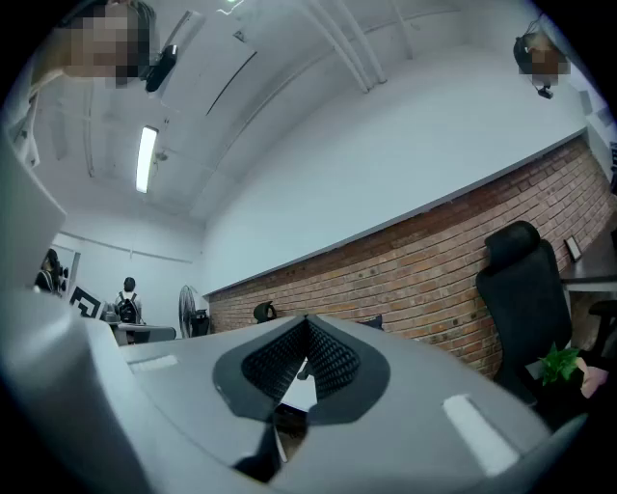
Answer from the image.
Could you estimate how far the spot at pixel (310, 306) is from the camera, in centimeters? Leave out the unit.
107

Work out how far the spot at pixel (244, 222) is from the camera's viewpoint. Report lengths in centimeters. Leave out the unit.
167

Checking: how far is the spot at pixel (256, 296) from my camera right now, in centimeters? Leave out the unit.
148

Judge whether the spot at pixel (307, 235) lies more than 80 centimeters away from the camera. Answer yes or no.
yes

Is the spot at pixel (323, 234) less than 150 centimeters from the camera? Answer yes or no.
yes

